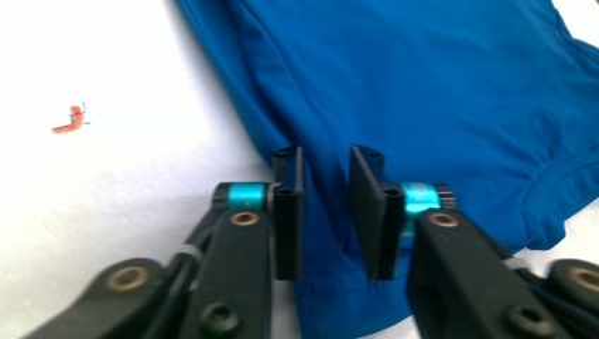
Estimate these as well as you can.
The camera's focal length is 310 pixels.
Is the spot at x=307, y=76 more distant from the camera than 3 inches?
yes

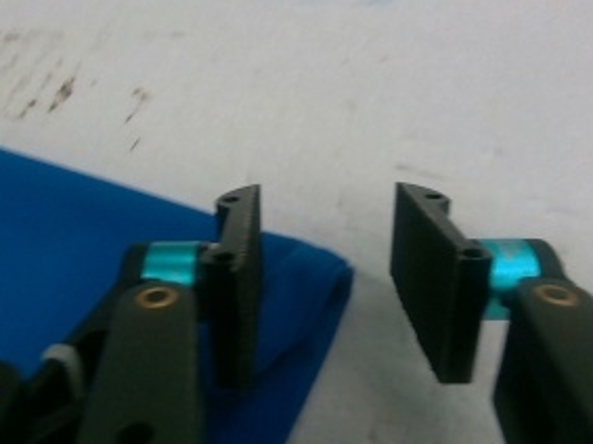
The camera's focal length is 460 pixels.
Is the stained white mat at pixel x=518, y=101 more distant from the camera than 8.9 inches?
no

